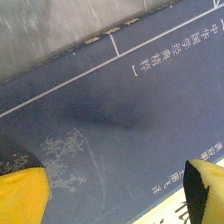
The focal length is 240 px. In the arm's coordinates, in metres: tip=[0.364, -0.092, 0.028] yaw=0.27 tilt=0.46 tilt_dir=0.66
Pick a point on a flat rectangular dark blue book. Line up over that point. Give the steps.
Flat rectangular dark blue book: at (132, 108)
Where the gripper would land: (104, 159)
Offset right in the picture: about 0.014 m
Offset up in the picture: about 0.021 m
Picture right, in the arm's axes = (cos(yaw), sin(yaw)) = (cos(0.27), sin(0.27)) = (0.964, 0.267)
Picture up, in the arm's axes = (-sin(yaw), cos(yaw)) = (-0.267, 0.964)
Move = offset right * picture right + offset up * picture up = 0.014 * (0.964, 0.267) + 0.021 * (-0.267, 0.964) = (0.008, 0.024) m
New position = tip + move = (0.364, -0.092) + (0.008, 0.024) = (0.372, -0.068) m
Length of the move = sqrt(0.008^2 + 0.024^2) = 0.025 m
Lined up before moving (within 0.02 m)? 0.025 >= 0.02, so no
